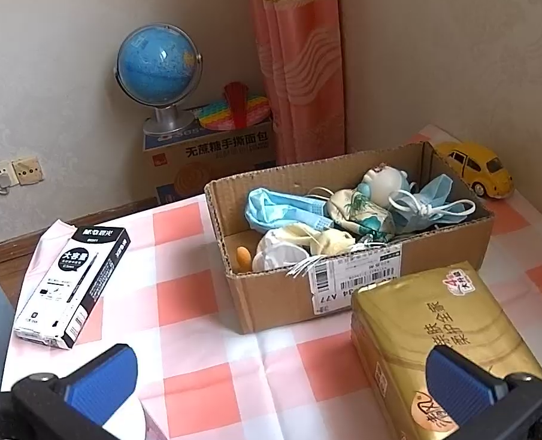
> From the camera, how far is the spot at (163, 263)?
44.7 cm
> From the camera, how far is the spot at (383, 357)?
26.2 cm
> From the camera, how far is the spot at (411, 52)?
64.0 cm
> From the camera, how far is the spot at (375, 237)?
37.3 cm
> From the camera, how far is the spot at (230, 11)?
115.7 cm
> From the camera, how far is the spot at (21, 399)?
7.8 cm
